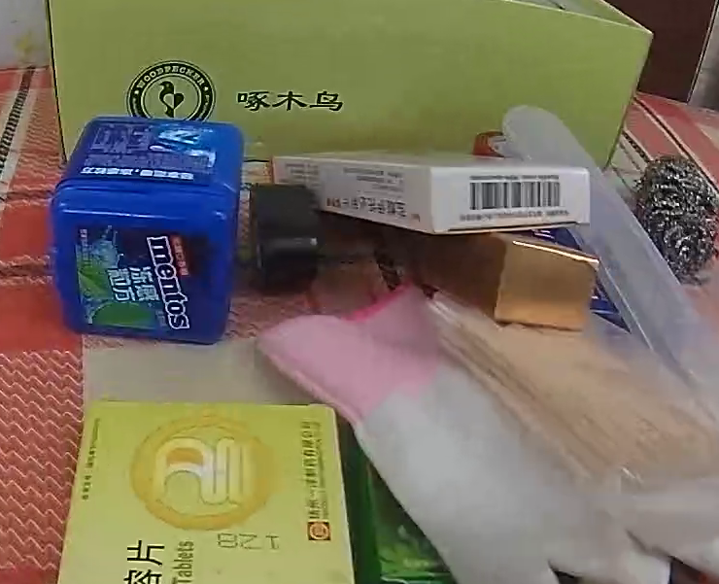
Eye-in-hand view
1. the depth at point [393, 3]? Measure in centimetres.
28.6 centimetres
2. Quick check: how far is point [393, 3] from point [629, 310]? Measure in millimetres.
152 millimetres
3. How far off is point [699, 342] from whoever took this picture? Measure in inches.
9.2 inches
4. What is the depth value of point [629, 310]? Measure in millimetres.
234 millimetres
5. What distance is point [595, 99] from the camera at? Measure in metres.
0.346 metres
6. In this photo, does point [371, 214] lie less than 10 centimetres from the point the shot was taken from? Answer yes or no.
no
